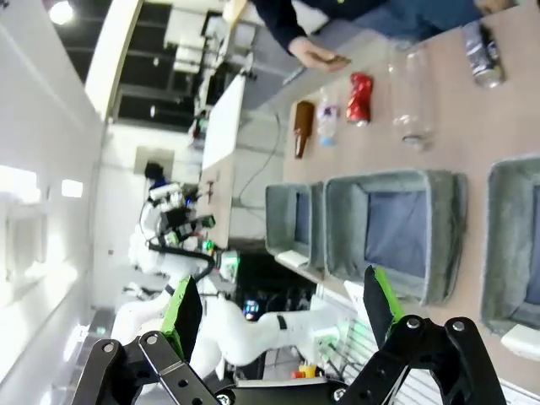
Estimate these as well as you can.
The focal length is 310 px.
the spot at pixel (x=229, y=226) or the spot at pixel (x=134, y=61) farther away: The spot at pixel (x=134, y=61)
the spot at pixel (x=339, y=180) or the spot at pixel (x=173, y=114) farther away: The spot at pixel (x=173, y=114)
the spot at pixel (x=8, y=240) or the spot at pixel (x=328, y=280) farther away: The spot at pixel (x=8, y=240)
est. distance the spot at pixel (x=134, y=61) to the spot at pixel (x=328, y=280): 5.62 m
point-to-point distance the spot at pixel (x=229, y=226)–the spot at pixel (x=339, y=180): 1.43 m
